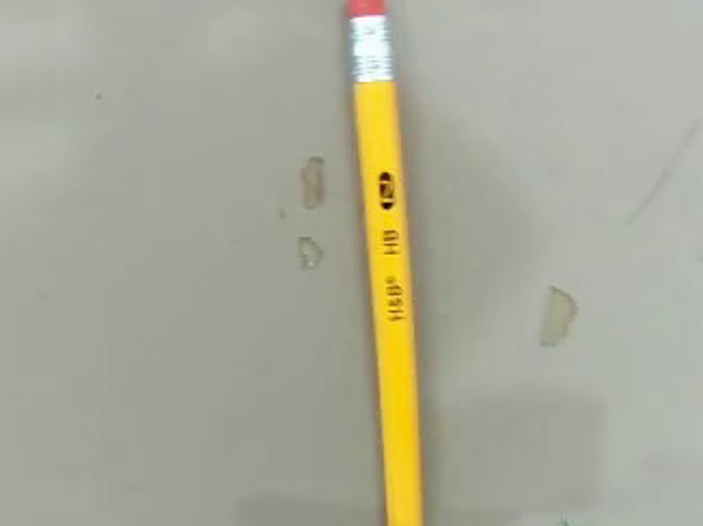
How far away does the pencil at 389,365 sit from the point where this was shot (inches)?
Around 6.3 inches.

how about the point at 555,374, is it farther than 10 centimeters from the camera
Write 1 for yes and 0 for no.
1

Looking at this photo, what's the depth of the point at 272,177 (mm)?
About 156 millimeters from the camera.

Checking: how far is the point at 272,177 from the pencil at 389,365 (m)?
The distance is about 0.045 meters.

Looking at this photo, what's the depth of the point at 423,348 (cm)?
That's 16.5 centimeters.

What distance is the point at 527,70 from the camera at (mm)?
Close to 155 millimeters.

